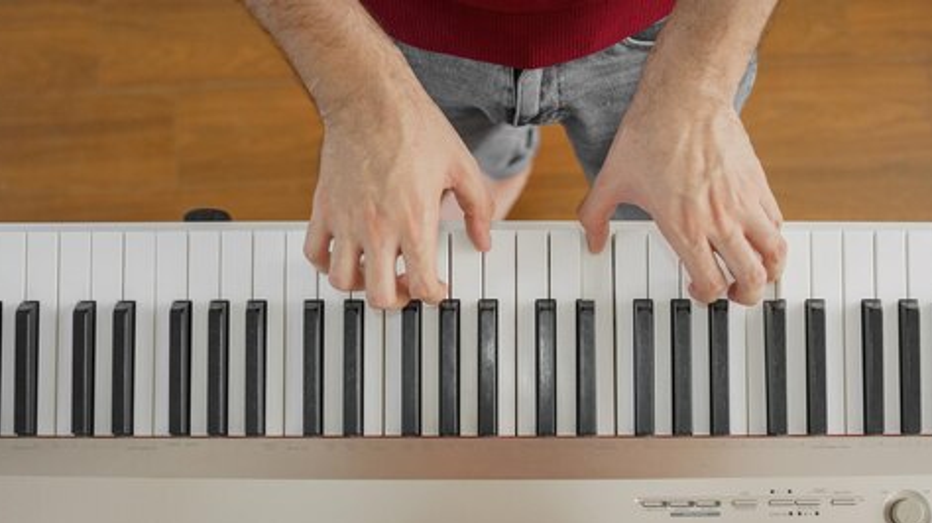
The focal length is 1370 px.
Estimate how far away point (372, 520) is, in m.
0.925
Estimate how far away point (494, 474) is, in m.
0.933
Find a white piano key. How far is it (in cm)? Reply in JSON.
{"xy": [506, 327], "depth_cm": 97.2}
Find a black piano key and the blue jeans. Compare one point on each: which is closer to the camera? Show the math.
Black piano key: at (254, 366), depth ≈ 97.1 cm
Blue jeans: at (543, 103), depth ≈ 109.2 cm
Depths: 97.1 < 109.2
Closer: black piano key
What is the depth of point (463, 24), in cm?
101.4
